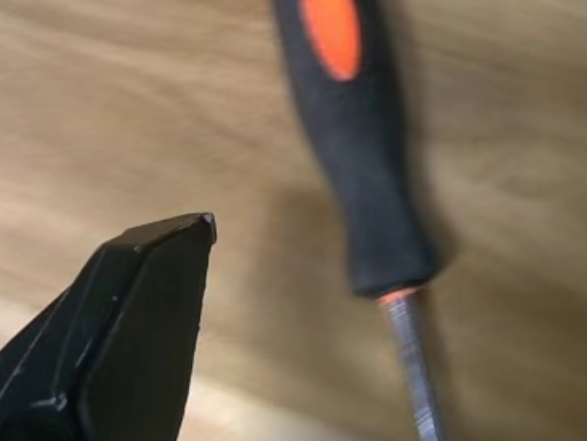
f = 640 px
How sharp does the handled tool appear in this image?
Blurry and out of focus.
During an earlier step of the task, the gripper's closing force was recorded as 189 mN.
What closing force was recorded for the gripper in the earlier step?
189 mN
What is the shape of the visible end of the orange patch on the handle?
The visible end of the orange patch is rounded, like part of an oval.
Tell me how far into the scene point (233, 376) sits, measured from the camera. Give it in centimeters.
12.7
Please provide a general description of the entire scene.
A tool with a black and orange handle and a metal shaft lies on a brown surface with a wood-like grain. A dark gripper finger extends into view from the lower left. No other loose objects are visible.
